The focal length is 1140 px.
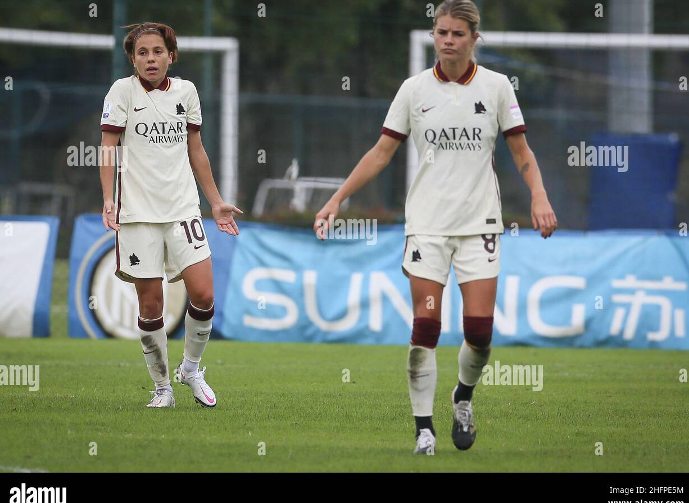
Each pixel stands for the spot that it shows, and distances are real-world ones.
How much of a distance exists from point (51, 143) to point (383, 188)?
11.9 meters

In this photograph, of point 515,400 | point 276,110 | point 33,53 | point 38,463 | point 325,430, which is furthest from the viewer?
point 33,53

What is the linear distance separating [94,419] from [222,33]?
26650 mm

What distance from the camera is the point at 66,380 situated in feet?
29.1

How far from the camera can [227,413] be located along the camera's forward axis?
730 centimetres

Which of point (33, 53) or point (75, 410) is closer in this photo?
point (75, 410)

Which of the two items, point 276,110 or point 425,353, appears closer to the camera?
point 425,353

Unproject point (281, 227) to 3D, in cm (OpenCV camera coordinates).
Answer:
(-71, -26, 1276)

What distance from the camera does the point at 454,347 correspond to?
1193 centimetres

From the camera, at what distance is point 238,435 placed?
21.1ft

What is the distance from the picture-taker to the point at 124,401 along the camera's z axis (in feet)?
25.4

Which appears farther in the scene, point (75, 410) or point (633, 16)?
point (633, 16)

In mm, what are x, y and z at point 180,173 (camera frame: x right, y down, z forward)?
(-1050, -499, 7278)

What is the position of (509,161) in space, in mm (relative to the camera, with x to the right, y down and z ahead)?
(3310, -1816, 22845)

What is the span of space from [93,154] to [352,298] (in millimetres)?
3162

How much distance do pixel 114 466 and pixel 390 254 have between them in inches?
288

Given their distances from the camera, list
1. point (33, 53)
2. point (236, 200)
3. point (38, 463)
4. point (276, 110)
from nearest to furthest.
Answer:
1. point (38, 463)
2. point (236, 200)
3. point (276, 110)
4. point (33, 53)

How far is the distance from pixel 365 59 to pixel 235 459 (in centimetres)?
2624

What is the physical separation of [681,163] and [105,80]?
609 inches

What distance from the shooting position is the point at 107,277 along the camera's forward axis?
12.3m

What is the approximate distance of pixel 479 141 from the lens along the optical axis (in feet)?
19.8

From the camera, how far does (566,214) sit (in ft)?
79.5

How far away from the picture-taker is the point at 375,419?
7.21 m
